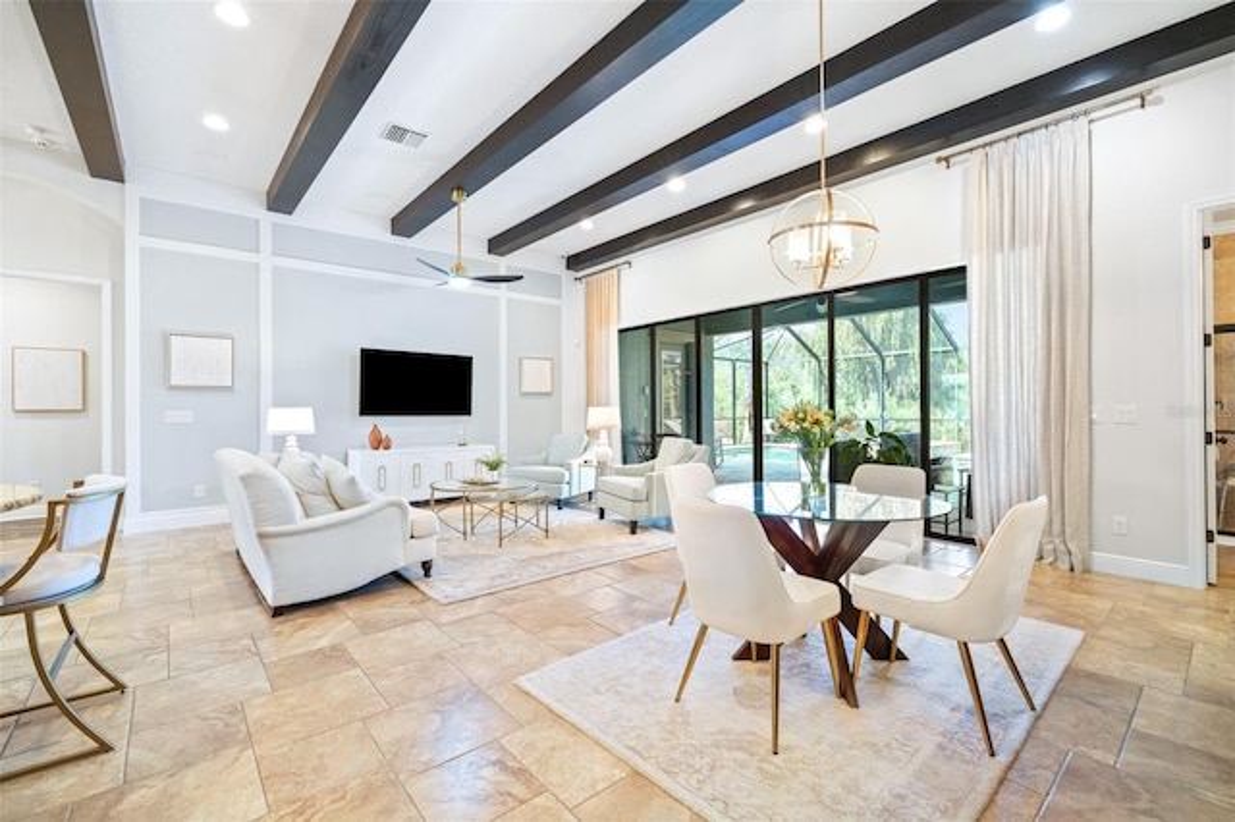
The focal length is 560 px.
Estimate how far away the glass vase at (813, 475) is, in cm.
281.6
